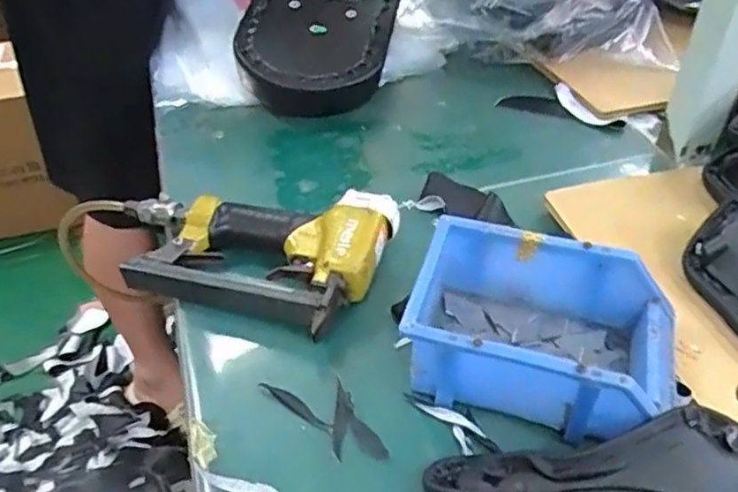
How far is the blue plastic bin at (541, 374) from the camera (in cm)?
46.0
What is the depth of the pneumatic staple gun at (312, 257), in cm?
55.1
